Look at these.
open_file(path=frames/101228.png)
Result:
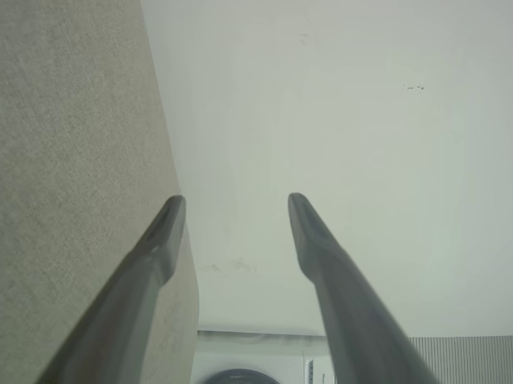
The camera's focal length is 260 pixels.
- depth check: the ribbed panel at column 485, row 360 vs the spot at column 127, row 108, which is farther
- the ribbed panel at column 485, row 360
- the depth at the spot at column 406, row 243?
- about 87 centimetres
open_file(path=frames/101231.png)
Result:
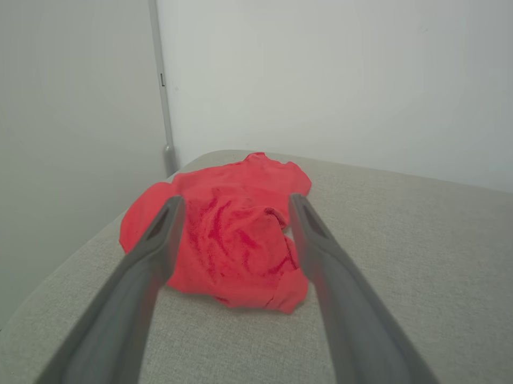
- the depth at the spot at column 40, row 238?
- about 53 centimetres
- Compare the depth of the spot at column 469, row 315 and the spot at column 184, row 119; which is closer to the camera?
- the spot at column 469, row 315
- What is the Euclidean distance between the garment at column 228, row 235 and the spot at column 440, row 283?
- about 22 centimetres
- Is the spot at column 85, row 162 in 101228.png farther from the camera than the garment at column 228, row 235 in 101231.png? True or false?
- false
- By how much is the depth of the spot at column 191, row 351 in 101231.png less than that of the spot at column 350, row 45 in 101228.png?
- 31 centimetres
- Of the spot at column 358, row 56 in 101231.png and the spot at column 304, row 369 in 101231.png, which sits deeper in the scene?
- the spot at column 358, row 56 in 101231.png
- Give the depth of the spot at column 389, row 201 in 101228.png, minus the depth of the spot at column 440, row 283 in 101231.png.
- 51 centimetres
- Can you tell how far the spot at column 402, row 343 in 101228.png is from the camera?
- about 5 centimetres
